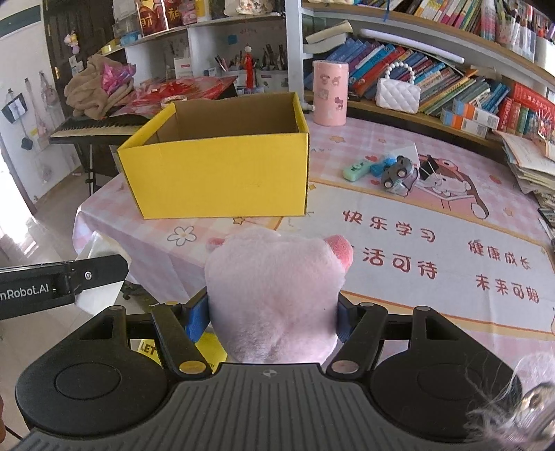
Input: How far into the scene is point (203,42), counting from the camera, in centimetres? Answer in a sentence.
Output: Point (203,42) sits 78.2 cm from the camera.
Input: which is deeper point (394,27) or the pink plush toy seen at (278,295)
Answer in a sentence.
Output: In terms of distance to the camera, between point (394,27) and the pink plush toy seen at (278,295) the larger belongs to point (394,27).
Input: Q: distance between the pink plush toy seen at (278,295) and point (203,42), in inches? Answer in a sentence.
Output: A string stretched from the pink plush toy seen at (278,295) to point (203,42) would measure 41.0 in.
